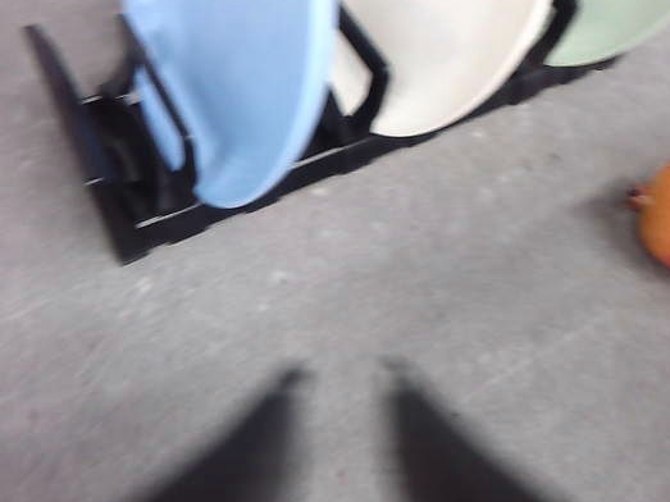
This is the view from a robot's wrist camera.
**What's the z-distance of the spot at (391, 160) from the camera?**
15.9 inches

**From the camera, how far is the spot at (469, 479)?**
3.2 inches

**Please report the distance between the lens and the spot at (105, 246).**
14.0 inches

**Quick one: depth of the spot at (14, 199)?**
14.4 inches

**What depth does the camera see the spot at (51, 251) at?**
13.8 inches

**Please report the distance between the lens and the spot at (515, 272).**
14.5 inches

